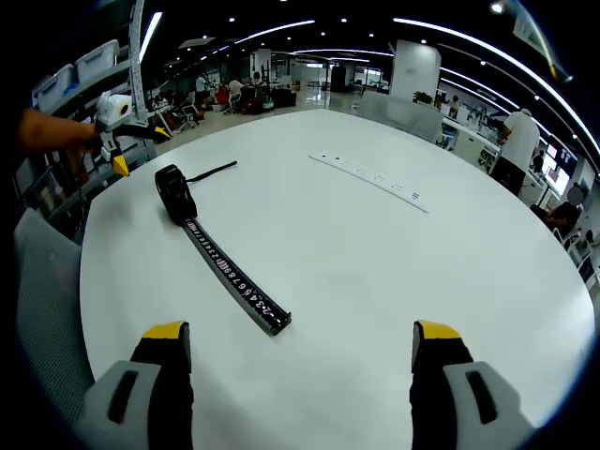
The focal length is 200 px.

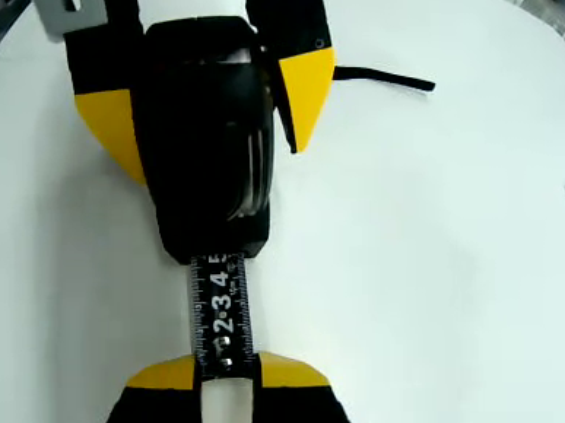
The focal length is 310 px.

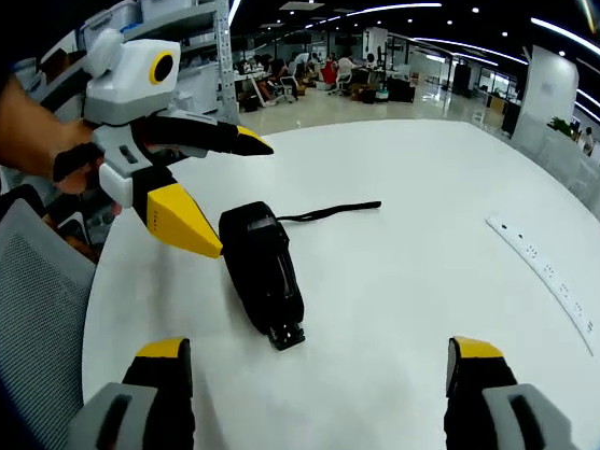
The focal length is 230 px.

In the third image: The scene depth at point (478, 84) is 3419 millimeters.
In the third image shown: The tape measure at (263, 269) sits 149 millimeters from the camera.
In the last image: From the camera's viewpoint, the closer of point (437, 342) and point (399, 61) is point (437, 342).
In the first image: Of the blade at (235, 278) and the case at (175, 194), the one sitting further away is the case.
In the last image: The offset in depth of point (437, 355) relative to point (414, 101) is -3619 millimeters.
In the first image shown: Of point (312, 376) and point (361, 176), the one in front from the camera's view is point (312, 376).
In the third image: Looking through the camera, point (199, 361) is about 154 millimeters away.
